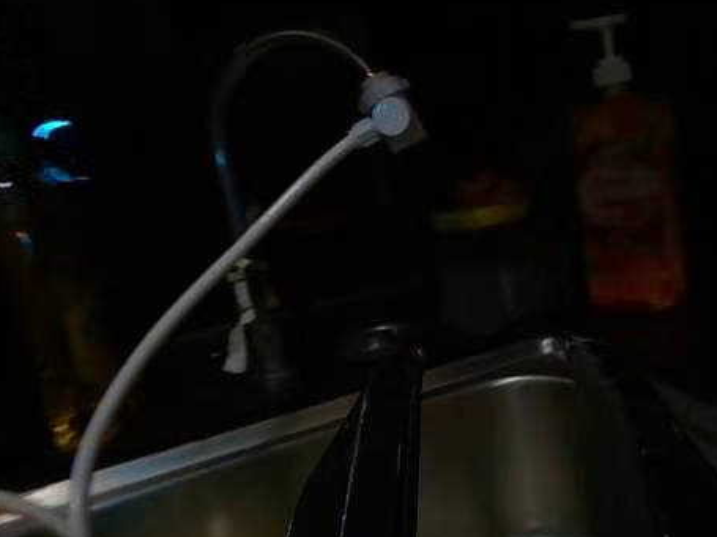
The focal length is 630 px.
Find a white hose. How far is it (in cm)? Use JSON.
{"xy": [0, 496], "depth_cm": 47.5}
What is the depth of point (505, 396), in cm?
59.2
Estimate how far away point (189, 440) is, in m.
0.538
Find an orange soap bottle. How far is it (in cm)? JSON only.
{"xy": [621, 131], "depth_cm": 58.7}
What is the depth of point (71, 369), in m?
0.520
